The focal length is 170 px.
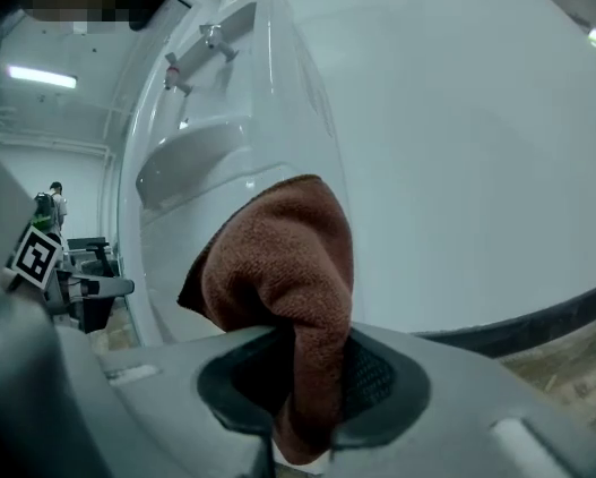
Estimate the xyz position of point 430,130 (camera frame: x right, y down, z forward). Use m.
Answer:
(0.268, -0.225, 0.253)

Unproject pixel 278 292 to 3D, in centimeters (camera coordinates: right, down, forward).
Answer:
(-0.9, 2.5, 7.9)

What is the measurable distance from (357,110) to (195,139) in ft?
1.15

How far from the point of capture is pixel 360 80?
316 mm

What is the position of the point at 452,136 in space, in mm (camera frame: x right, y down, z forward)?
(308, -209, 230)

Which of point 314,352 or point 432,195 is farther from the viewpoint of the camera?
point 432,195

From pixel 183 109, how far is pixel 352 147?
1.136 ft

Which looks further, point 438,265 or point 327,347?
point 438,265

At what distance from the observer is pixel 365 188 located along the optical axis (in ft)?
1.10

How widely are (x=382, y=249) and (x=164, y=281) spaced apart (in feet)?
1.23

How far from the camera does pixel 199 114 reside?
0.20 metres

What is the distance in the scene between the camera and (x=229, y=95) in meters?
0.17

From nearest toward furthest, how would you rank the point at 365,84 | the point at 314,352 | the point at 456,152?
the point at 314,352
the point at 456,152
the point at 365,84

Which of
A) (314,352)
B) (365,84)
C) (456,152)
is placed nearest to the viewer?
(314,352)

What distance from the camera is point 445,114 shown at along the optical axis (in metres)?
0.23

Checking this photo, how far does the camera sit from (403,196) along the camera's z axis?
29.8 cm

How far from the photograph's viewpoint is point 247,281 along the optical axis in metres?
0.08

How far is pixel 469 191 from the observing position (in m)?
0.23

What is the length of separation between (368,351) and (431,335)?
13.60 inches

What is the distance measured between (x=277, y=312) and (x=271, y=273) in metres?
0.02

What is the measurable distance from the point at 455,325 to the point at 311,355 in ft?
1.23

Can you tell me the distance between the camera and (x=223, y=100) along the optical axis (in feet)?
0.58

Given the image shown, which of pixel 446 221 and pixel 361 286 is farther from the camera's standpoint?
pixel 361 286
